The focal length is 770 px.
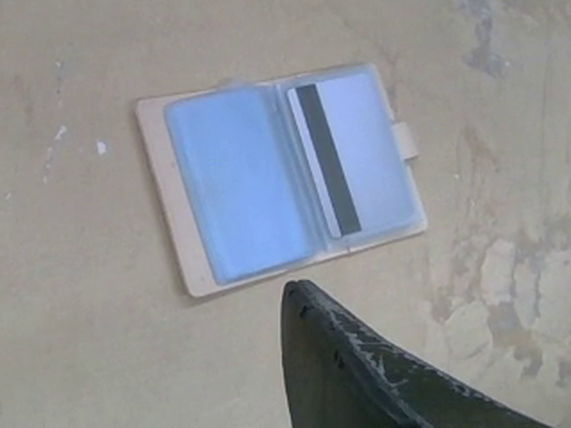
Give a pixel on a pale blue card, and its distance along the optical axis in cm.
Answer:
[234, 181], 40.1 cm

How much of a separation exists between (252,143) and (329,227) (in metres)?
0.06

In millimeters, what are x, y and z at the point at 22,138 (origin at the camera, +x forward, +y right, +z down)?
(358, -129, -37)

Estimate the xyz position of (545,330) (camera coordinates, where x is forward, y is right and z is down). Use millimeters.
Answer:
(494, 153, 69)

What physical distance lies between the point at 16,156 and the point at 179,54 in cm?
10.7

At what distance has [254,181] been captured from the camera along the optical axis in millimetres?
406

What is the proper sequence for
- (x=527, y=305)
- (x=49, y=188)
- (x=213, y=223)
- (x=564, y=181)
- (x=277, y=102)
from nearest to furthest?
(x=49, y=188) → (x=213, y=223) → (x=277, y=102) → (x=527, y=305) → (x=564, y=181)

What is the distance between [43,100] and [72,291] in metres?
0.10

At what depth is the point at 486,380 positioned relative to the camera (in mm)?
466

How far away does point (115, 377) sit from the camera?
0.36 metres

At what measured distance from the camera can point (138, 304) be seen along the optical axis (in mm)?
372

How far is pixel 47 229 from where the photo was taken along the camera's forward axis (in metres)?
0.36

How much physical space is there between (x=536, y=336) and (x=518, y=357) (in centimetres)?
2.0

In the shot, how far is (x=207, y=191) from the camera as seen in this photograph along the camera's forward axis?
393 mm

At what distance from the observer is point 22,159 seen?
14.02 inches

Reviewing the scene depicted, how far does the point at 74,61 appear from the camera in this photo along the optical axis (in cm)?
37.8

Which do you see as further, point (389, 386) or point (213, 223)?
point (213, 223)

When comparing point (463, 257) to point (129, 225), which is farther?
point (463, 257)
